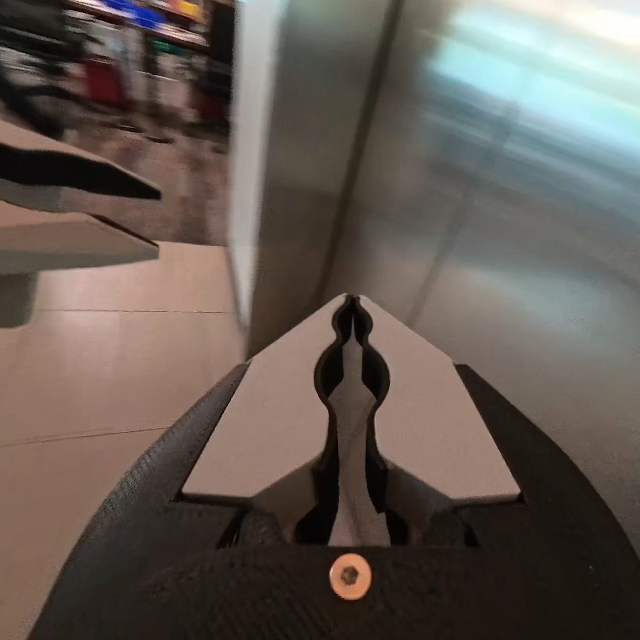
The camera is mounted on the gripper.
Next: pixel [80, 120] or pixel [250, 324], which is closer to the camera?
Options: pixel [250, 324] | pixel [80, 120]
pixel [250, 324]
Can you tell me which is farther away, pixel [333, 139] or pixel [170, 292]?
Options: pixel [170, 292] | pixel [333, 139]
pixel [170, 292]
Pixel [182, 88] is how far from the camera?
Options: 2.2 m | 10.8 m | 23.6 m | 4.9 m
4.9 m
which one is more distant pixel [37, 156] or pixel [409, 406]
Options: pixel [37, 156] | pixel [409, 406]
pixel [37, 156]
how far away is pixel [80, 120] from pixel [170, 292]
Options: 3.9 m | 2.5 m
2.5 m
